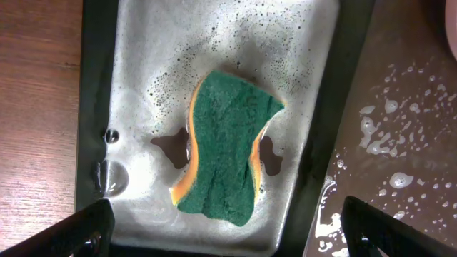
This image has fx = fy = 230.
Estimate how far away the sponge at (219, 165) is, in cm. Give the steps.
Physical size: about 10.8 cm
Opposite edges: (205, 215), (244, 81)
Size in the image = sqrt((244 - 205)^2 + (215 - 81)^2) = 140 px
Distance = focal length * physical size / size in the image = 230 * 10.8 / 140 = 17.7 cm
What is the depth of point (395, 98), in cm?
21.3
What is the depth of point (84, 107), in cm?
16.4
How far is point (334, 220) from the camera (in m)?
0.235
